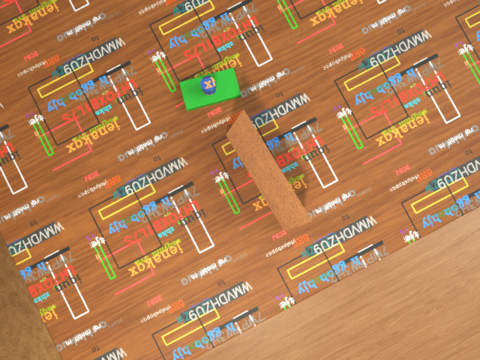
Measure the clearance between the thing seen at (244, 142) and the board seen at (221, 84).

3.5 cm

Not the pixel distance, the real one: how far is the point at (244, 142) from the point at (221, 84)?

9.0 cm

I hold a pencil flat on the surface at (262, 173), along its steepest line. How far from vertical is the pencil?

17°

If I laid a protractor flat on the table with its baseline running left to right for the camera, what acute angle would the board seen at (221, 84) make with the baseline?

15°

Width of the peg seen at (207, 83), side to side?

1.8 cm

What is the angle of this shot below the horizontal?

86°

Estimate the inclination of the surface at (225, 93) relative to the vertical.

90°

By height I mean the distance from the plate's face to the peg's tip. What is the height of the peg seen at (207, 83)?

2.3 cm

